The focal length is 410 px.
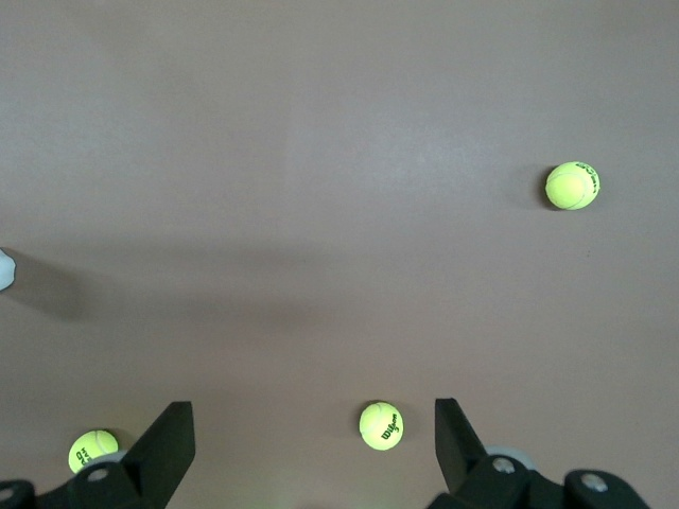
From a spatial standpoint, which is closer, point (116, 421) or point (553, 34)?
point (553, 34)

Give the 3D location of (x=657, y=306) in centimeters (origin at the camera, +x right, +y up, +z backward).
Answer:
(48.9, -7.9, -63.0)

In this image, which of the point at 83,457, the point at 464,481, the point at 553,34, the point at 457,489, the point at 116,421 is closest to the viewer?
the point at 457,489

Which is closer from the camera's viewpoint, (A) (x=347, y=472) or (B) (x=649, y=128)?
(B) (x=649, y=128)

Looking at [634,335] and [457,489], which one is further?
[634,335]

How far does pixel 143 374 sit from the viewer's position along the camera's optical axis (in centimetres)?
66.5

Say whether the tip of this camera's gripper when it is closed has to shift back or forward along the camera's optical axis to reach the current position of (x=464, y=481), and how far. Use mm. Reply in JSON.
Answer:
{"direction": "back", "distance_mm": 53}

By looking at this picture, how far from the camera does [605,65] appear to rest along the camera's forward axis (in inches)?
22.72

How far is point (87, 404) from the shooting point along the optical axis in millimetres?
674

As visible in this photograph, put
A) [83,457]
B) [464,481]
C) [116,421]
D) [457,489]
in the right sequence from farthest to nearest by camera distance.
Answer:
[116,421] → [83,457] → [464,481] → [457,489]

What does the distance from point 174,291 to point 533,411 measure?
23.88 inches

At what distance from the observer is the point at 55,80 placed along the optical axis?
23.41 inches

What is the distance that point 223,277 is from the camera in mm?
637

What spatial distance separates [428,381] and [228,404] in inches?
12.85

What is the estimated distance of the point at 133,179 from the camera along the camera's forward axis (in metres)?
0.616

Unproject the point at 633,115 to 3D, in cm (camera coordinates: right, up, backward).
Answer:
(42.2, 20.4, -58.7)

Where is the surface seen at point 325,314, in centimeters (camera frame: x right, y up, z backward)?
(-2.6, -9.1, -64.3)

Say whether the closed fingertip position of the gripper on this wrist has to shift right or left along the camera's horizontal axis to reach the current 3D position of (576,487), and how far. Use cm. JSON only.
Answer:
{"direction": "right", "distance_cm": 6.6}

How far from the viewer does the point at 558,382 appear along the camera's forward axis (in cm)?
65.3

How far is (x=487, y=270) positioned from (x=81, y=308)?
2.104ft

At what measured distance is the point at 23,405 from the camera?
0.676 m

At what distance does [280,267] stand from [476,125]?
0.359 meters

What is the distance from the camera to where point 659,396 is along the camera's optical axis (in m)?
0.653

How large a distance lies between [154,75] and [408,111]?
373 millimetres

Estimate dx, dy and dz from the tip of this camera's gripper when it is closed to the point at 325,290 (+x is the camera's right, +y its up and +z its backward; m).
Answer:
(-0.015, 0.007, -0.473)

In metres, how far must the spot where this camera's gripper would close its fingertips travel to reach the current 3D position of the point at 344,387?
0.520

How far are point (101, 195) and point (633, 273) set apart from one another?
822mm
